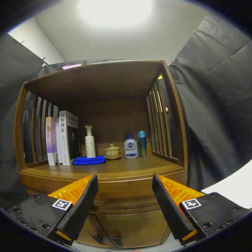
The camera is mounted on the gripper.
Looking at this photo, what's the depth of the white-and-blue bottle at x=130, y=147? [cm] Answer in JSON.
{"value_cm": 53.0}

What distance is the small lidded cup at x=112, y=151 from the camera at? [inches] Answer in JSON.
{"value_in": 20.5}

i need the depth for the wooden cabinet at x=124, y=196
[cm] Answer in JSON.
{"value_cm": 23.8}

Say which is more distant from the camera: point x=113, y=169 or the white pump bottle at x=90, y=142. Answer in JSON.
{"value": "white pump bottle at x=90, y=142"}

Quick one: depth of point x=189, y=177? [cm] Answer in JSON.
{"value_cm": 87.6}

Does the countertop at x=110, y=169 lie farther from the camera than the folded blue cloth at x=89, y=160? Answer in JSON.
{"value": false}

